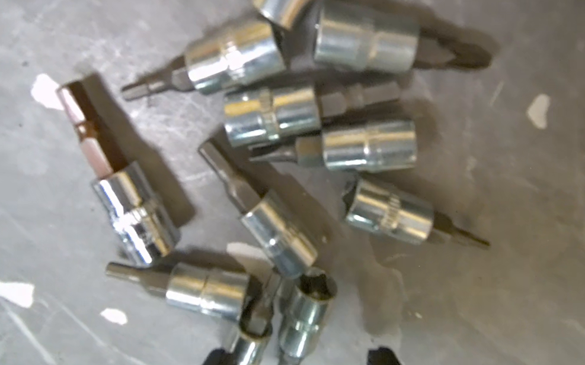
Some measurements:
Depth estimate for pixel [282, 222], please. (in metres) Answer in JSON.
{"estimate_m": 0.09}
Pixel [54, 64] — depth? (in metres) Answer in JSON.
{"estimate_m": 0.08}
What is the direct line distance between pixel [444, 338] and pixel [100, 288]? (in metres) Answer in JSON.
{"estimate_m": 0.09}
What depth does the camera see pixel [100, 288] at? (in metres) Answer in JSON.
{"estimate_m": 0.11}
